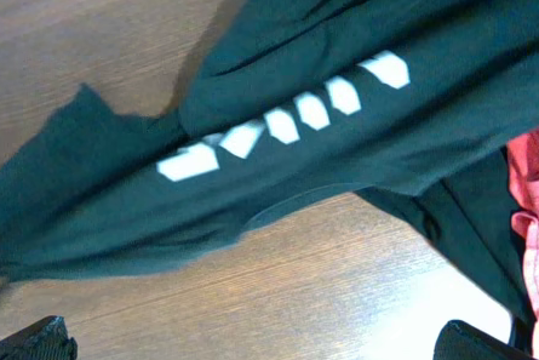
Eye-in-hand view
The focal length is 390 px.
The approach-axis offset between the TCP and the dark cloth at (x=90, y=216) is 28cm.
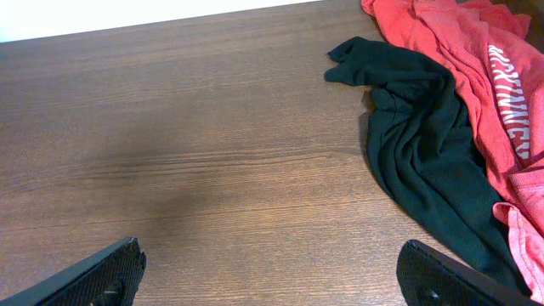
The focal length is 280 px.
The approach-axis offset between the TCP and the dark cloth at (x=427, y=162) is 26cm.
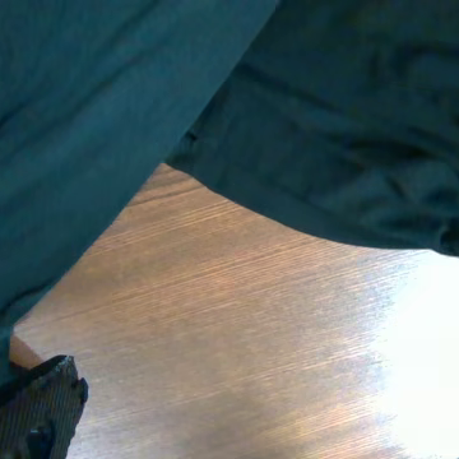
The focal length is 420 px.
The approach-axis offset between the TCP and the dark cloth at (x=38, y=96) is 28cm.
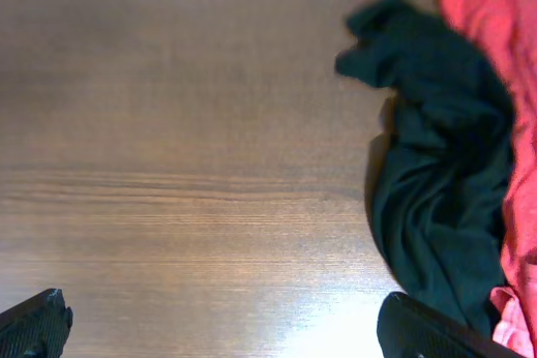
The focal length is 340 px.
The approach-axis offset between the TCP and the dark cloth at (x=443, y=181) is 26cm.
